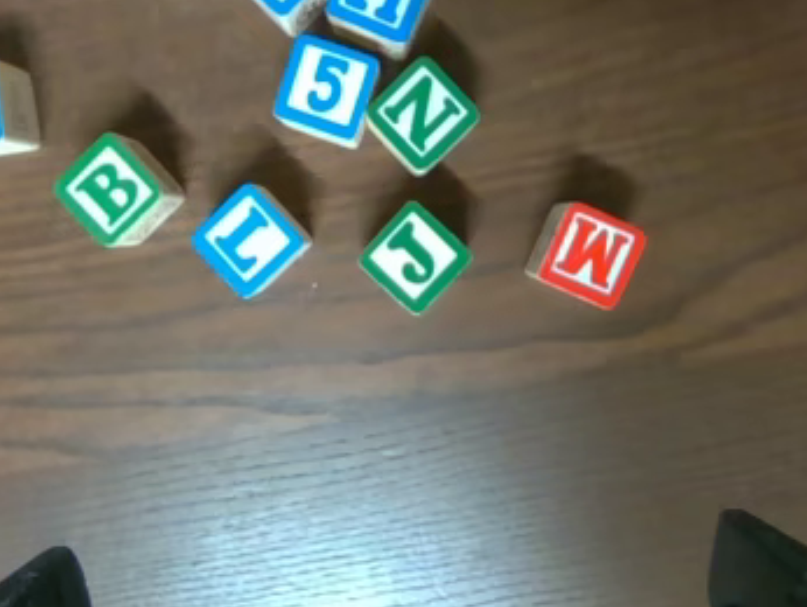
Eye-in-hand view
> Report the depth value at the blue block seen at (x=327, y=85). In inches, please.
10.3 inches
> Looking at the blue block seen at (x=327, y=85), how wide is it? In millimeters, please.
30 millimeters
